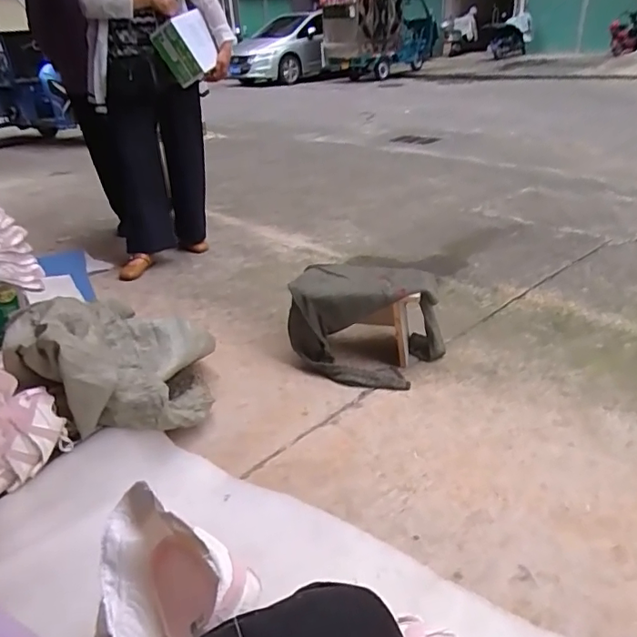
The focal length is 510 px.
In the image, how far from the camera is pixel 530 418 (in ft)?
4.076

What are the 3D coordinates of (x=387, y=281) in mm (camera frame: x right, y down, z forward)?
(189, -102, 1399)

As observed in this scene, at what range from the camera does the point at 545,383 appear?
137.8 centimetres

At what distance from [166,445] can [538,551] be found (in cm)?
77.3

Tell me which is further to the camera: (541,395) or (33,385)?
(541,395)

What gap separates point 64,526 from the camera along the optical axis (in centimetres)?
98.9

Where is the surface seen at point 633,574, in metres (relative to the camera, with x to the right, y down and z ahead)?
(0.539, 0.438, 0.867)

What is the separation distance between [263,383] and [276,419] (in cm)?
15.5

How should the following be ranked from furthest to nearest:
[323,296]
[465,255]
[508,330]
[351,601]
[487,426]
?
[465,255], [508,330], [323,296], [487,426], [351,601]

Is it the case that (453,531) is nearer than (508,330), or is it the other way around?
(453,531)

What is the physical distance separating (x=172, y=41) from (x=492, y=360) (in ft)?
4.855

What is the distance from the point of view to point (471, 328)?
165.6cm

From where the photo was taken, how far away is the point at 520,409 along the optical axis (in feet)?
4.196

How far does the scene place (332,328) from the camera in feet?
4.626

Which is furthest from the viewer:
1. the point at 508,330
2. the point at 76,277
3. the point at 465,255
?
the point at 465,255

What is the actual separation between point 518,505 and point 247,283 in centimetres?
134.4

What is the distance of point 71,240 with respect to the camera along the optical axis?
246.4 cm

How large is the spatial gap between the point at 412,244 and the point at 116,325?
1.389 meters

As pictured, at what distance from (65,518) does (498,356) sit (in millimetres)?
1173

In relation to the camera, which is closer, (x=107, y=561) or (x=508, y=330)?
(x=107, y=561)

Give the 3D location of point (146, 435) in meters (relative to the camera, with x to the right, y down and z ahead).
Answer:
(-0.380, 0.259, 1.124)

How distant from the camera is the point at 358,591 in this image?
393 mm

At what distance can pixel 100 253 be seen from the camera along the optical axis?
2298 millimetres
